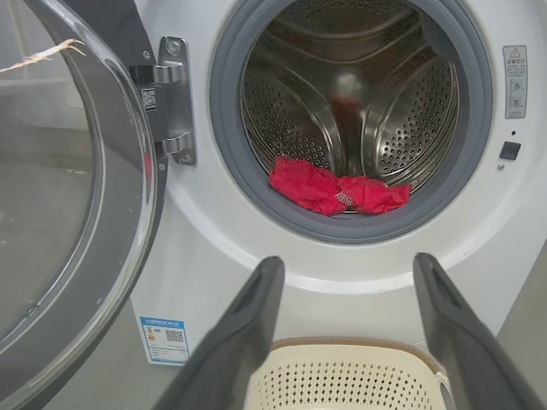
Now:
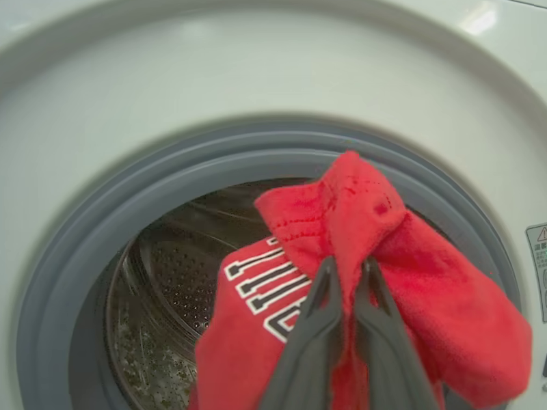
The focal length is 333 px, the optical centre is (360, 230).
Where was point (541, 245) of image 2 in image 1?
[511, 61]
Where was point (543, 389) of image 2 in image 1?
[498, 167]
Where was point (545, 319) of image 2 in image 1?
[506, 116]
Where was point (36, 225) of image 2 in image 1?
[231, 0]
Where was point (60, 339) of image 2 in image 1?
[235, 70]
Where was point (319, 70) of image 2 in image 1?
out of view
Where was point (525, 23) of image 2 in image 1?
out of view
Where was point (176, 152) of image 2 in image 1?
out of view
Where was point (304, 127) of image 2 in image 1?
out of view
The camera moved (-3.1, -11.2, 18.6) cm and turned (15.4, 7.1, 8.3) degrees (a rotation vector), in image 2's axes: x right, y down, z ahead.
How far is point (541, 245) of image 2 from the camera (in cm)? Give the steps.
Match in image 1: (511, 61)
Lens distortion: small
Corrected for the turn = (511, 61) rotated by (-15.4, -7.1, -8.3) degrees = (436, 152)
Parallax in x = 436 − 541 = -105 px
Pixels from centre = 436 − 360 = 76 px
Depth = (focal length × move right − pixels from centre × move ahead) / parallax = (333 × (-3.1) − 76 × 18.6) / (-105) = (-1032.3 − 1413.6) / (-105) = -2445.9 / (-105) = 23.3 cm
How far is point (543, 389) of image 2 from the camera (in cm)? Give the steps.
Match in image 1: (498, 167)
Lens distortion: small
Corrected for the turn = (498, 167) rotated by (-15.4, -7.1, -8.3) degrees = (446, 243)
Parallax in y = 243 − 389 = -146 px
Pixels from centre = 243 − 230 = 13 px
Depth = (focal length × move down − pixels from centre × move ahead) / parallax = (333 × (-11.2) − 13 × 18.6) / (-146) = (-3729.6 − 241.8) / (-146) = -3971.4 / (-146) = 27.2 cm
